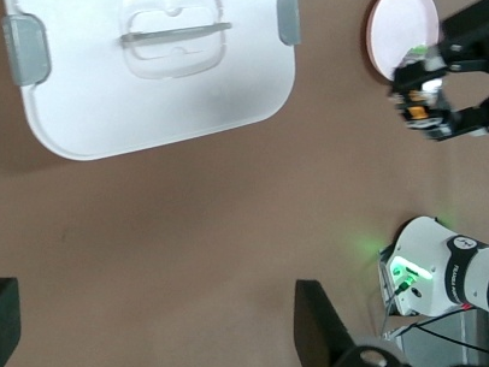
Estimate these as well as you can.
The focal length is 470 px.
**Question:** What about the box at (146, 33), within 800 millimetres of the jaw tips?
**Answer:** yes

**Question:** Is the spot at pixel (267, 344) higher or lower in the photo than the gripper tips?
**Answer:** lower

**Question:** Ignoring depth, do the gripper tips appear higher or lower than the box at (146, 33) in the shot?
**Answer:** lower

